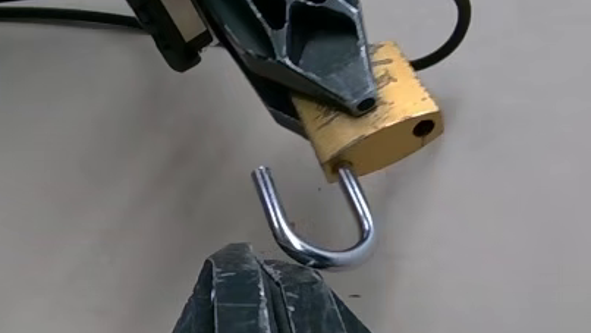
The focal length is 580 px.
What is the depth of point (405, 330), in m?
0.21
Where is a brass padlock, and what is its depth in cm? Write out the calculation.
Position in the image: (370, 141)
Opposite edges: (314, 150), (420, 82)
Apparent span = sqrt((420 - 314)^2 + (150 - 82)^2) = 126 px
True span: about 2.5 cm
Depth = focal length * true span / apparent span = 580 * 2.5 / 126 = 11.5 cm
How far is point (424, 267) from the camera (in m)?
0.22
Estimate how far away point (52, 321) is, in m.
0.21
